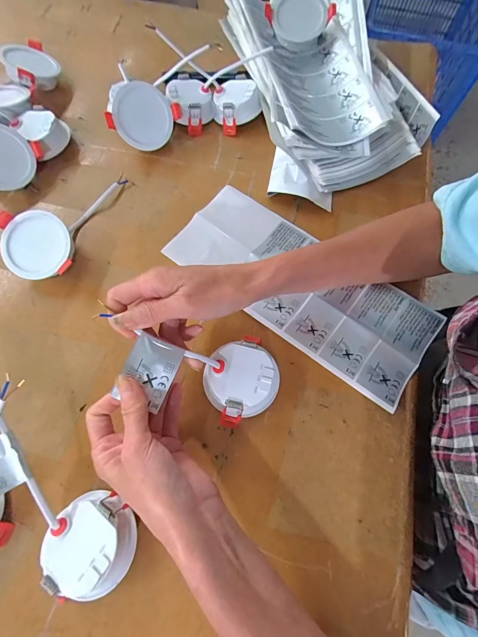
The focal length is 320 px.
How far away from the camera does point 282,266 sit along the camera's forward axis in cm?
27.1

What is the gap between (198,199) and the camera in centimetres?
39.8

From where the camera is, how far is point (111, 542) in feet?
0.796

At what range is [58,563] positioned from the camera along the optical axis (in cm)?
23.9

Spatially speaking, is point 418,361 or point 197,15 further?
point 197,15

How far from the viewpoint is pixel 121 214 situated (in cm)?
39.3

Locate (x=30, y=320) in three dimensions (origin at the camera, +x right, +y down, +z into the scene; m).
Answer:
(-0.221, 0.002, 0.339)

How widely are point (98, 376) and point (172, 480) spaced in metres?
0.153

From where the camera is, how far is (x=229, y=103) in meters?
0.420

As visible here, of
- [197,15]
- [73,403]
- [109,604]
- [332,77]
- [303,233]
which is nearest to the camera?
[109,604]

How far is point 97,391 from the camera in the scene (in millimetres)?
314

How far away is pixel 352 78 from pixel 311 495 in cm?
48.3

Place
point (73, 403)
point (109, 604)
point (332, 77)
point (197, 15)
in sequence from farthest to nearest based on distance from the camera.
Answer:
point (197, 15) → point (332, 77) → point (73, 403) → point (109, 604)

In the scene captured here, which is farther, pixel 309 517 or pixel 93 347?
pixel 93 347

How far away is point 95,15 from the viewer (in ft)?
1.786

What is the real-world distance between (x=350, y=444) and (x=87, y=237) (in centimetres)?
36.2

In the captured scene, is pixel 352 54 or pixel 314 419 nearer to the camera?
pixel 314 419

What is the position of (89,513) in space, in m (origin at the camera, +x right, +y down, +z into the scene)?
(-0.117, 0.153, 0.251)

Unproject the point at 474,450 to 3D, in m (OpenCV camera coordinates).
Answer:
(0.162, 0.091, 0.219)

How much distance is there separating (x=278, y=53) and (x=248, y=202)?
0.700 ft

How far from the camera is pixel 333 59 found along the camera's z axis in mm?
426

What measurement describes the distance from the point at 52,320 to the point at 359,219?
374 millimetres

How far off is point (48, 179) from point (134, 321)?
0.283 metres
